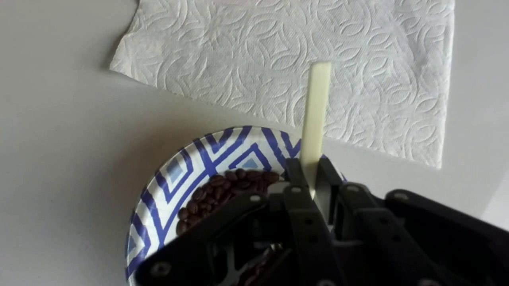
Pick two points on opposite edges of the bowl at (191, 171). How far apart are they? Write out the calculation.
Actual size: about 11.4 cm
Edge pixels: (127, 240), (273, 129)
Size in the image = sqrt((273 - 127)^2 + (240 - 129)^2) = 183 px
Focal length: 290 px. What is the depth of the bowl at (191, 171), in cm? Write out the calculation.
Depth = focal length * actual size / size in the image = 290 * 11.4 / 183 = 18.1 cm
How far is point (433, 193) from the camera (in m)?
0.242
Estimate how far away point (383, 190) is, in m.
0.236
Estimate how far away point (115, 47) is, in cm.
22.5
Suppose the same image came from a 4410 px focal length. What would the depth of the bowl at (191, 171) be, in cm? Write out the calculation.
Depth = focal length * actual size / size in the image = 4410 * 11.4 / 183 = 274.7 cm
